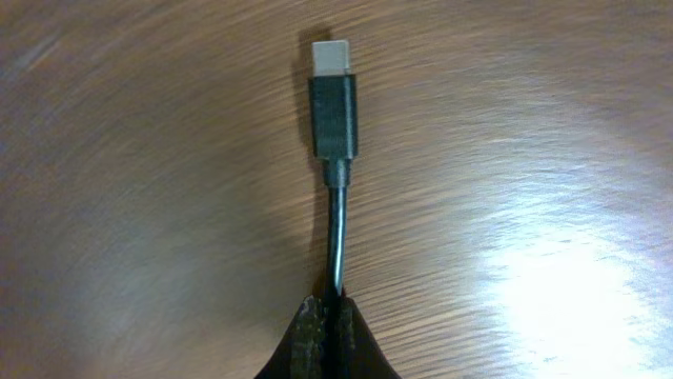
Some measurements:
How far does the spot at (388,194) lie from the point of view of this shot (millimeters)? Looks like 88 millimeters.
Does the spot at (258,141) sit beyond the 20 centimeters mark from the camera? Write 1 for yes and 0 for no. 0
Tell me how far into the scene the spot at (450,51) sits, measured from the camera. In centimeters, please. Around 7.8 centimeters.
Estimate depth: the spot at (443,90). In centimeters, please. 8.0 centimeters or so.
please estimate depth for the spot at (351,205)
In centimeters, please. 8.9 centimeters.
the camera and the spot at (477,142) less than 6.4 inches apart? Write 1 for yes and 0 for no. 1
